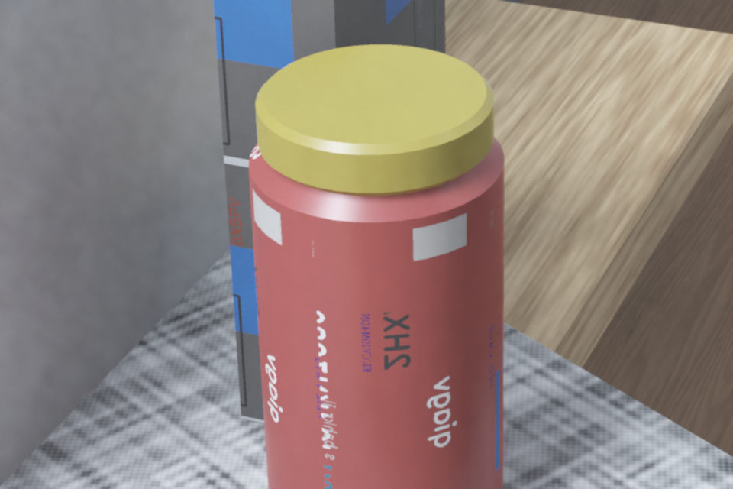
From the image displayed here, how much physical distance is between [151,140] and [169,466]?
0.365ft

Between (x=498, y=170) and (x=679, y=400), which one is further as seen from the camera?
(x=679, y=400)

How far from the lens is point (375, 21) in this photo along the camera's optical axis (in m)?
0.664

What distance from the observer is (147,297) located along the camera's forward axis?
2.497ft

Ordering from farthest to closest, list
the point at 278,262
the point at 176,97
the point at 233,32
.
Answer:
the point at 176,97 → the point at 233,32 → the point at 278,262

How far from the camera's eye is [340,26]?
0.640 m

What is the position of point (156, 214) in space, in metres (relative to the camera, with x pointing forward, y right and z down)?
(0.756, -0.069, -0.010)

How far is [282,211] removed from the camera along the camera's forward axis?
59.3cm

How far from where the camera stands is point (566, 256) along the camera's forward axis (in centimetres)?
80.4

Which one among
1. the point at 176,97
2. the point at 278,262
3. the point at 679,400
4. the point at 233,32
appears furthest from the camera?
the point at 679,400

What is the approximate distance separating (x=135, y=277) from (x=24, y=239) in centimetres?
7.7

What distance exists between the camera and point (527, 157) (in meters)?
0.869

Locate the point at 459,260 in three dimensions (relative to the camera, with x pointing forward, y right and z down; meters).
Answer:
(0.597, 0.024, 0.004)

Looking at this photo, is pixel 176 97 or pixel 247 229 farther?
pixel 176 97

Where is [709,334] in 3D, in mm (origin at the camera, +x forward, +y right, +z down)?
(2326, 350, 91)

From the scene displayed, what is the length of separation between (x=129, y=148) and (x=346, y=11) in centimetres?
11.8

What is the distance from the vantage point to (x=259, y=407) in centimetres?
71.4

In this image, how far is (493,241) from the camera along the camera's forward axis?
60.7cm

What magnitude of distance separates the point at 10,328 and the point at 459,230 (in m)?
0.160

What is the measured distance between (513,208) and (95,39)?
0.201m

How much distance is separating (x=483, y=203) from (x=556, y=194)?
25.0 centimetres

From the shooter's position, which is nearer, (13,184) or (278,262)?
(278,262)

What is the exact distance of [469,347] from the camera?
613mm
